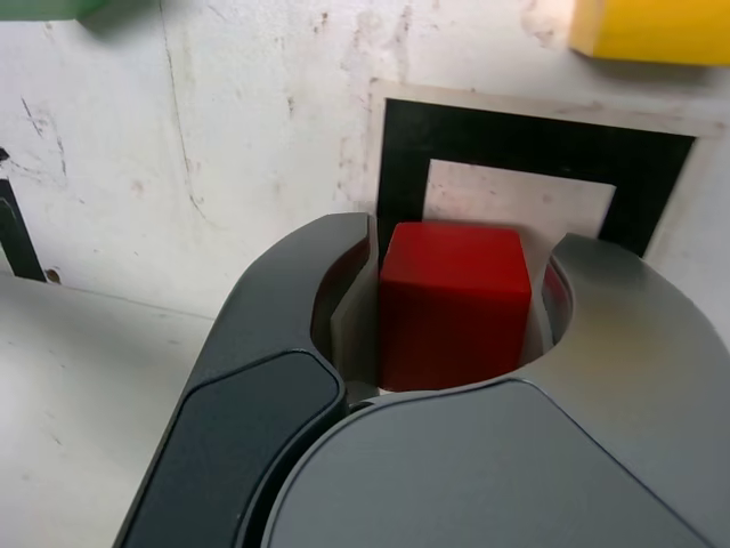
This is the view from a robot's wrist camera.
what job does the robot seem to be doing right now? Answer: picking up or placing a block
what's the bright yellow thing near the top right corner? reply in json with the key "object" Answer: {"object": "yellow block"}
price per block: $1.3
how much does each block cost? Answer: $1.3
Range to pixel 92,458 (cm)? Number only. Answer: 31.1
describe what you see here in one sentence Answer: a grey two-fingered gripper is around a red block over a scuffed white surface with a black square outline, with bits of a yellow and a green object at the top edge.
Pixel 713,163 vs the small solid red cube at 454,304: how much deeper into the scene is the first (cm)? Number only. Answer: 2.1
